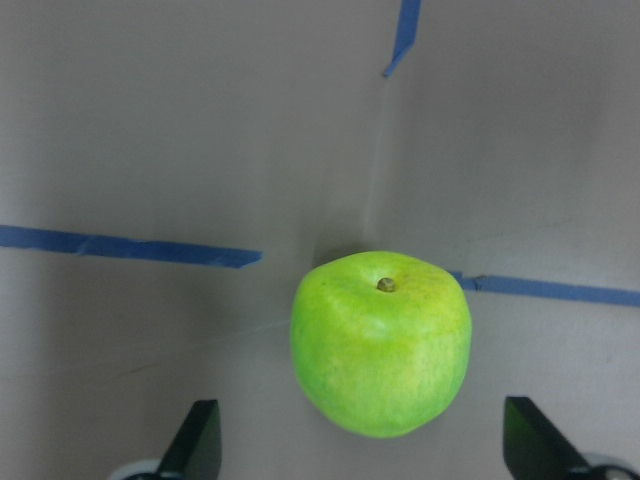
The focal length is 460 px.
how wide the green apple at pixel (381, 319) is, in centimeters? ~7.6 cm.
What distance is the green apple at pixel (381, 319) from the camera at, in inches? ~7.0 in.
